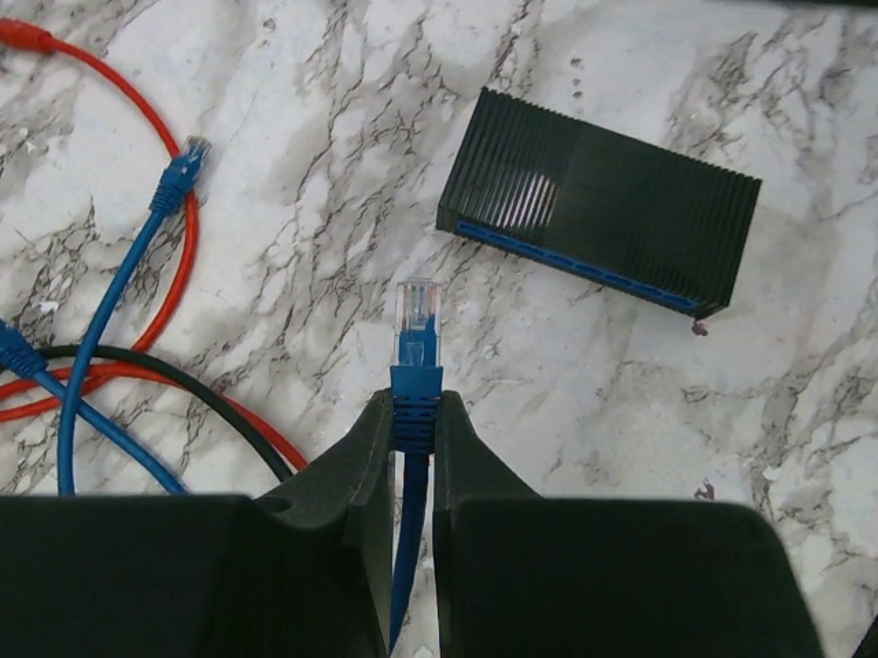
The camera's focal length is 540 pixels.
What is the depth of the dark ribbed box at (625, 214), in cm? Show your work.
Real span: about 13.7 cm
Edge pixels: (456, 157), (741, 253)
Span in the image = sqrt((741 - 456)^2 + (253 - 157)^2) = 301 px
Depth = focal length * real span / span in the image = 540 * 13.7 / 301 = 24.6 cm
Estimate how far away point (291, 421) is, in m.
0.255
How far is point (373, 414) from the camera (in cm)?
12.3
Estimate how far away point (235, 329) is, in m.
0.262
